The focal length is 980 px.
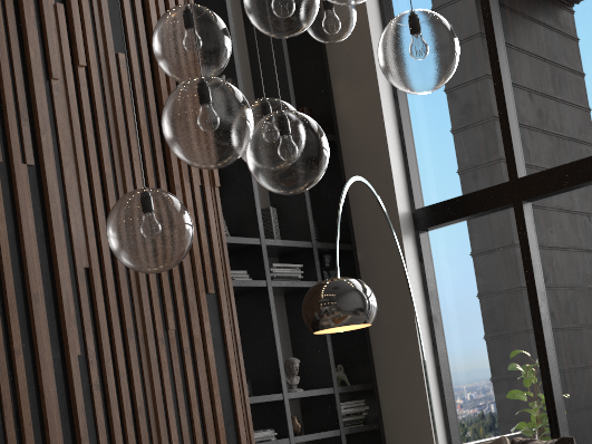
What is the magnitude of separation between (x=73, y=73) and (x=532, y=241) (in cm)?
306

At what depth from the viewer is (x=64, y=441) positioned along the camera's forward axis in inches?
191

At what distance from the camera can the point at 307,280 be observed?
22.5ft

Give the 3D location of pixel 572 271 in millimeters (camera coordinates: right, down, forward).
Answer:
(1812, 319, 6296)

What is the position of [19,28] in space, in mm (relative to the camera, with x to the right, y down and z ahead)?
(-1406, -972, 5318)

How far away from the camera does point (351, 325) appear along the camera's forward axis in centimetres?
399

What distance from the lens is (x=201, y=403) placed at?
5543 mm

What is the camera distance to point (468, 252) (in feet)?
22.5

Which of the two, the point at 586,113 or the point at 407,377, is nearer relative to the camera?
the point at 586,113

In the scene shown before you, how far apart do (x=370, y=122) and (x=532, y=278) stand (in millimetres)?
1684

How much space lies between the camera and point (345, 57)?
24.2ft

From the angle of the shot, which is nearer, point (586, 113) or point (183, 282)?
point (183, 282)

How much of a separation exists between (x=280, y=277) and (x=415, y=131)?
155cm

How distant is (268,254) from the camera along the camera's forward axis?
6.87 metres

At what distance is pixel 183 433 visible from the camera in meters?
5.39

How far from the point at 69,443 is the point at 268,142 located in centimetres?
270

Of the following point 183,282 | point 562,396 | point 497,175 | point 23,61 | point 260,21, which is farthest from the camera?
point 497,175

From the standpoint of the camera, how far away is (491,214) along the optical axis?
674 centimetres

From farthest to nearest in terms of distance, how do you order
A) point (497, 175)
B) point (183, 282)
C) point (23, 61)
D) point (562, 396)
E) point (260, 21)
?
point (497, 175)
point (562, 396)
point (183, 282)
point (23, 61)
point (260, 21)

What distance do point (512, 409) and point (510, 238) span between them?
1181 millimetres

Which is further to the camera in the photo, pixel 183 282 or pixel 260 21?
pixel 183 282

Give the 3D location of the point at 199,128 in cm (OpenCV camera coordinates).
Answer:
(-24, -23, 254)

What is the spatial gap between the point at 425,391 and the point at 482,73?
224 centimetres
